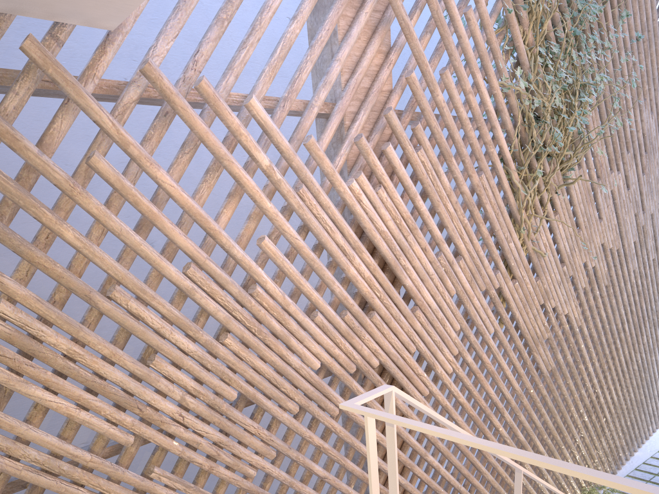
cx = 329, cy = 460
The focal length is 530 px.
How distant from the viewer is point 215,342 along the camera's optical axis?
1.37 meters

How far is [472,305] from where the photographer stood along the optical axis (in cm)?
223

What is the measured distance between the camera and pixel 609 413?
4175 mm

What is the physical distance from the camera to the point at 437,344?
2.11 meters

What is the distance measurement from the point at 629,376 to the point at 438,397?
9.79ft

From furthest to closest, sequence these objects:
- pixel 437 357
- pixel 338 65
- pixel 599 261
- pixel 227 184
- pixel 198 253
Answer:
pixel 599 261, pixel 227 184, pixel 437 357, pixel 338 65, pixel 198 253

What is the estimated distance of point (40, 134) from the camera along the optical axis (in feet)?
7.64

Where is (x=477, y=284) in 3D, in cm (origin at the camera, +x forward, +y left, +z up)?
(224, -63, 74)

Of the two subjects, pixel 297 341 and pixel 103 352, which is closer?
pixel 103 352

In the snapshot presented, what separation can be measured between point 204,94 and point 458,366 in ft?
4.61

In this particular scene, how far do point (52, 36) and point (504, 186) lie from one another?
69.5 inches

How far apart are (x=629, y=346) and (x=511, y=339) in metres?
1.86

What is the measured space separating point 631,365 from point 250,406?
9.63 ft

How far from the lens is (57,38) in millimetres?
1025

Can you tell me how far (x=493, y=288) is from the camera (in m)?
2.33

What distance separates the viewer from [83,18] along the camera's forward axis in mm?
1005

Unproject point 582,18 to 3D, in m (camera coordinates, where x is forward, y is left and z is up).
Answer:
(2.37, -1.13, 1.97)

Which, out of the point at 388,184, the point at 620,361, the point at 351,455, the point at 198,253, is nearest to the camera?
the point at 198,253

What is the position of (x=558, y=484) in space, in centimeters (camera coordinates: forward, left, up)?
(370, -160, -17)

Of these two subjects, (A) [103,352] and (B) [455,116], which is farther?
(B) [455,116]

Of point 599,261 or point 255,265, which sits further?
point 599,261

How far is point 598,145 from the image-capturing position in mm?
2774

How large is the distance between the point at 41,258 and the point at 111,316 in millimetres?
173
